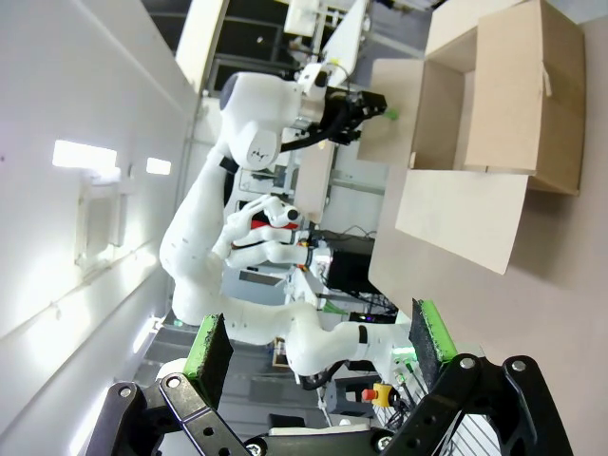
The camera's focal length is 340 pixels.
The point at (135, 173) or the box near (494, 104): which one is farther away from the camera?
point at (135, 173)

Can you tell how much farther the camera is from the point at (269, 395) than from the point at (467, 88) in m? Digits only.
3.47

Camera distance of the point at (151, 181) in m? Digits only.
4.07

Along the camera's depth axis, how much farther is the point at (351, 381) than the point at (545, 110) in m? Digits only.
2.19

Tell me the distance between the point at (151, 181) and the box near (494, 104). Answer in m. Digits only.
4.30

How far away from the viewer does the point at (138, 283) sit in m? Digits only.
4.07

